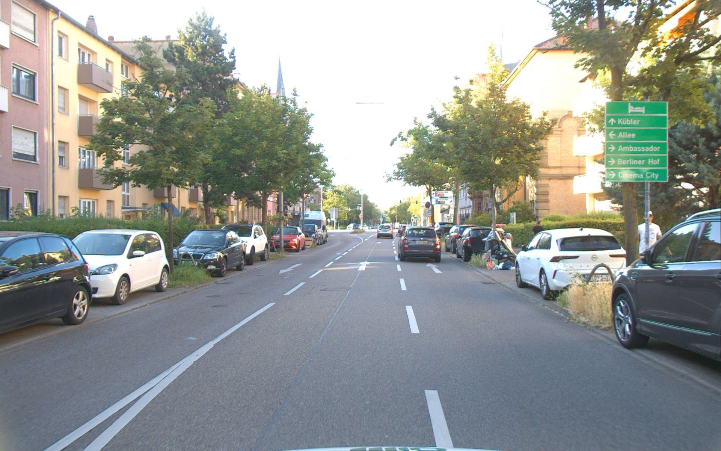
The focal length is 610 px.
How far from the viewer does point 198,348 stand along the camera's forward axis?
25.5 feet

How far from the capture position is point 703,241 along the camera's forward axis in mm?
6391

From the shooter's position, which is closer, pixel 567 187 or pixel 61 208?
pixel 61 208

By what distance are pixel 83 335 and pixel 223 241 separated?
11.5 metres

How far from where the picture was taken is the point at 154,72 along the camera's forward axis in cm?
1711

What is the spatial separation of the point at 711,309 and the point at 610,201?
1470 centimetres

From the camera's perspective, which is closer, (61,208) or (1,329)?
(1,329)

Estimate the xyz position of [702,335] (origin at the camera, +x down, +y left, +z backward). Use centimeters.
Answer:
(110, -342, -617)

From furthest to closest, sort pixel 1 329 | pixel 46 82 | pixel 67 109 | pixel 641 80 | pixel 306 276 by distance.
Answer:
pixel 67 109, pixel 46 82, pixel 306 276, pixel 641 80, pixel 1 329

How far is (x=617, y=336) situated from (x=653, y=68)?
4.45m

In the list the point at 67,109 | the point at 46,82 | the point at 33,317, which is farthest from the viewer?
the point at 67,109

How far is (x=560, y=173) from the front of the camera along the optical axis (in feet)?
168

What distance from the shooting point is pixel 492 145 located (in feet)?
74.7

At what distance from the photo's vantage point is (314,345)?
302 inches

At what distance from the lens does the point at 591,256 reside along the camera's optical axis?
38.9ft

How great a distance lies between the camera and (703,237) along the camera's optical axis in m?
6.39

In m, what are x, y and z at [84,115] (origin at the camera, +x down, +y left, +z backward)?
(-5.94, 16.52, -35.50)

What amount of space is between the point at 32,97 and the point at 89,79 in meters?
4.13

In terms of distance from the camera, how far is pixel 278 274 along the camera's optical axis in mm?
20293

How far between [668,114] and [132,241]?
11.1 metres

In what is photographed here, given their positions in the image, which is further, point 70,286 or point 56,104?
point 56,104

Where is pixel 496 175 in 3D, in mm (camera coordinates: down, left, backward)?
(-1708, -5004, -23394)

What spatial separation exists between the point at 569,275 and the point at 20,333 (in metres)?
9.86
